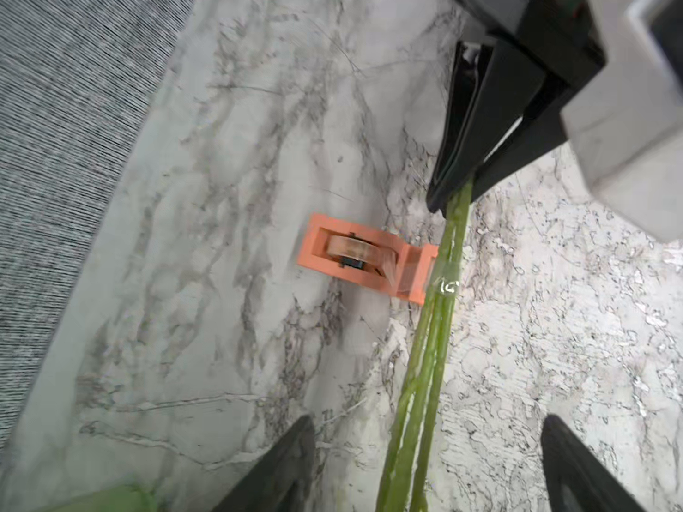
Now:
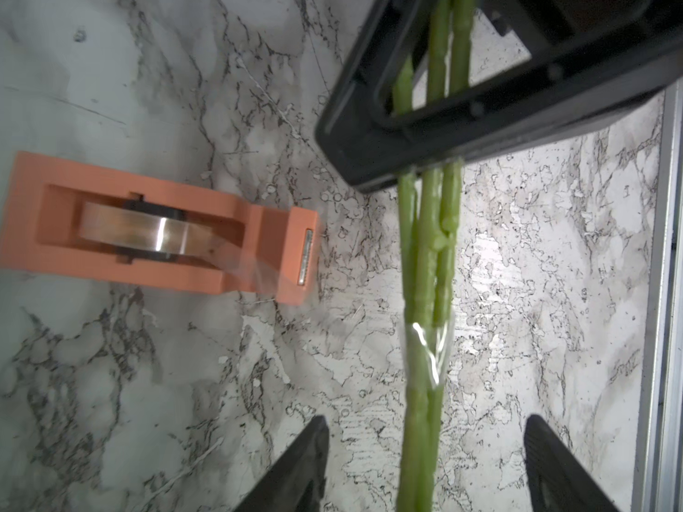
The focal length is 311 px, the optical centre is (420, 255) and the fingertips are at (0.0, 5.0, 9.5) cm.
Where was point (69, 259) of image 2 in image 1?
[320, 263]
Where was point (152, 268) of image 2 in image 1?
[352, 272]
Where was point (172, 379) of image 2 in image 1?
[347, 350]
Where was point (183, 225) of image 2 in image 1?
[370, 246]
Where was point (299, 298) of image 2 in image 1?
[421, 300]
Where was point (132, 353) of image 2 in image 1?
[331, 328]
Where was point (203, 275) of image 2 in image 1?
[375, 279]
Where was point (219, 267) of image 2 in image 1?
[383, 275]
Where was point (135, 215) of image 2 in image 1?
[351, 240]
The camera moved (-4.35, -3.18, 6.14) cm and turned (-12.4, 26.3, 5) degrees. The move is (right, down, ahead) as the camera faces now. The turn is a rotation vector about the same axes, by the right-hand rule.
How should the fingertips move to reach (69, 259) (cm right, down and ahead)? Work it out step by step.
Same point in image 1: (320, 263)
Lens distortion: small
With the camera's turn undone = (320, 263) rotated by (12.4, -26.3, -5) degrees = (112, 205)
Parallax in y = 205 − 259 = -54 px
Pixels from centre = 205 − 255 = -50 px
Depth = (focal length × move down − pixels from centre × move ahead) ÷ parallax = (311 × (-3.18) − (-50) × 6.14) ÷ (-54) = (-988.98 − (-307)) ÷ (-54) = -681.98 ÷ (-54) = 12.6 cm
Right of the camera = (x − centre x) × depth ÷ focal length = (69 − 420) × 12.6 ÷ 311 = -14.2 cm
Down from the camera = (y − centre y) × depth ÷ focal length = (259 − 255) × 12.6 ÷ 311 = 0.2 cm
Offset = (right, down, depth) − fingertips = (-14.2, 0.2, 12.6) − (0.0, 5.0, 9.5) = (-14.2, -4.8, 3.1) cm
Between the fingers? no
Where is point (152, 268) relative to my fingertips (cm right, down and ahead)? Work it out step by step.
Same point in image 1: (352, 272)
Lens distortion: small
With the camera's turn undone = (352, 272) rotated by (12.4, -26.3, -5) degrees = (168, 214)
Parallax in y = 214 − 268 = -54 px
Pixels from centre = 214 − 255 = -41 px
Depth = (focal length × move down − pixels from centre × move ahead) ÷ parallax = (311 × (-3.18) − (-41) × 6.14) ÷ (-54) = (-988.98 − (-251.74)) ÷ (-54) = -737.24 ÷ (-54) = 13.7 cm
Right of the camera = (x − centre x) × depth ÷ focal length = (152 − 420) × 13.7 ÷ 311 = -11.8 cm
Down from the camera = (y − centre y) × depth ÷ focal length = (268 − 255) × 13.7 ÷ 311 = 0.6 cm
Offset = (right, down, depth) − fingertips = (-11.8, 0.6, 13.7) − (0.0, 5.0, 9.5) = (-11.8, -4.4, 4.2) cm
Between the fingers? no
